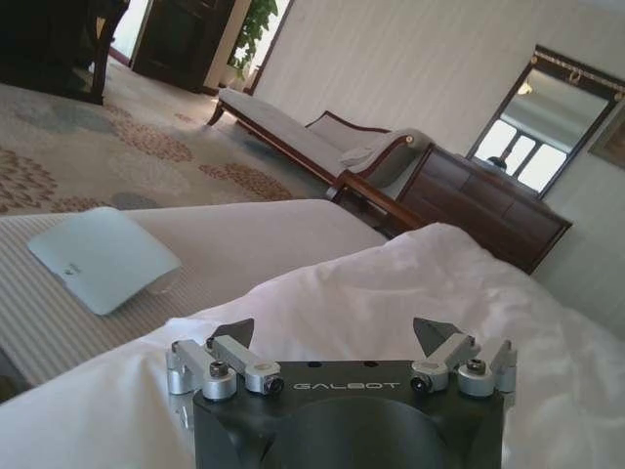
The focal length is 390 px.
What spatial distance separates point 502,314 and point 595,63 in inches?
111.43

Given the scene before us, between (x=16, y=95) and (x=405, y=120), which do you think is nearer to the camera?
(x=16, y=95)

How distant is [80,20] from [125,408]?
3091 millimetres

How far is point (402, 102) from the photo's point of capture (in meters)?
3.374

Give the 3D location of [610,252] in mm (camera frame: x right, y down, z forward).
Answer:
(2198, 102, 2827)

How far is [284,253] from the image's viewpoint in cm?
103.0

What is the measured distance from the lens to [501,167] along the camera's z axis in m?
3.067

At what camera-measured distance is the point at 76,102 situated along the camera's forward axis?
2380mm

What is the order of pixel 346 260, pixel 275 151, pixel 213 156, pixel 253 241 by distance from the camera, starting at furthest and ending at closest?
pixel 275 151 > pixel 213 156 > pixel 253 241 > pixel 346 260

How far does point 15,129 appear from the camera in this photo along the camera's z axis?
1.762 meters

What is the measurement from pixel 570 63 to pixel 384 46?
1448mm

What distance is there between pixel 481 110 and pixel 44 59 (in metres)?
3.174

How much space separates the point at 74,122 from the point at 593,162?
345.9 cm

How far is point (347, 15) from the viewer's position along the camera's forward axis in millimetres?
3494

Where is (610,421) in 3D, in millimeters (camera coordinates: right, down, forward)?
(517, 318, 666)

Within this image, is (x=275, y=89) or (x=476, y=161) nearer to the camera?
(x=476, y=161)

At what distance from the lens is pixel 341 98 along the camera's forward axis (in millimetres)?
3612

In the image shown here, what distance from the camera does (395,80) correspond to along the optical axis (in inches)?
133.14

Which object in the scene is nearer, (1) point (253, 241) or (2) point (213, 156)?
(1) point (253, 241)

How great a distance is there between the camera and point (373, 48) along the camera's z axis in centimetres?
343.0

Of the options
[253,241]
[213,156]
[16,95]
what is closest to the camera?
[253,241]

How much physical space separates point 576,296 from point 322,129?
2.525m

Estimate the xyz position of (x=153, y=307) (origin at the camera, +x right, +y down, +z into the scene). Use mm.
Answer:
(-258, 110, 619)
